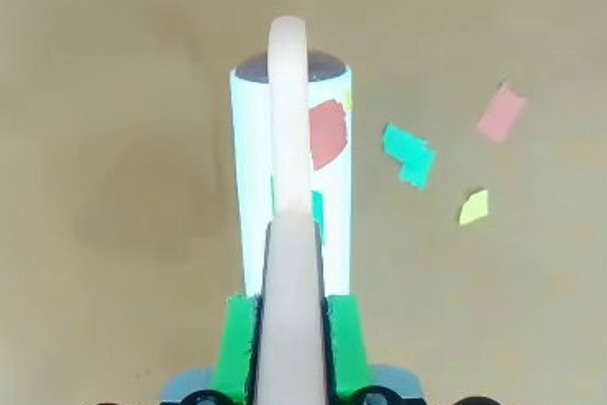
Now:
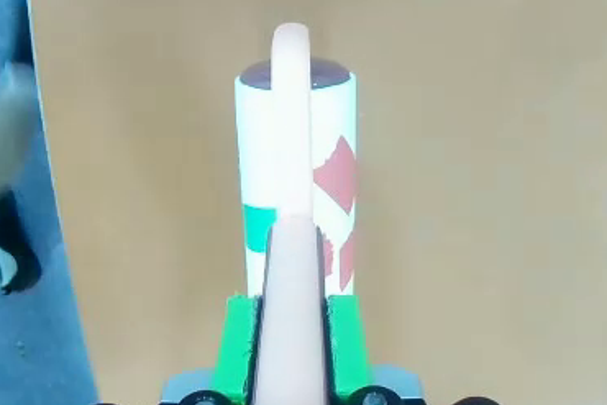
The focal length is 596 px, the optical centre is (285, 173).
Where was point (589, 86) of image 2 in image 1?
[513, 297]
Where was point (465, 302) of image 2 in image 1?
out of view
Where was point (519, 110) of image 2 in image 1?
[432, 348]
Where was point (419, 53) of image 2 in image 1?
hidden
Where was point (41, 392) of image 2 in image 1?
out of view
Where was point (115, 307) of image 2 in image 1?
out of view
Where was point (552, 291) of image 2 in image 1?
out of view
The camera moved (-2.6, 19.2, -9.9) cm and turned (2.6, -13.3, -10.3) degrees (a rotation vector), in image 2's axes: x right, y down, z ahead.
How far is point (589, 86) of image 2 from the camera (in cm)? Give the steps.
Match in image 1: (513, 297)
Lens distortion: too large to triangulate
Depth by eye: about 40.9 cm
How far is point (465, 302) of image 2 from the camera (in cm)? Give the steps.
Match in image 1: out of view, so can't triangulate
Depth by eye: about 45.7 cm
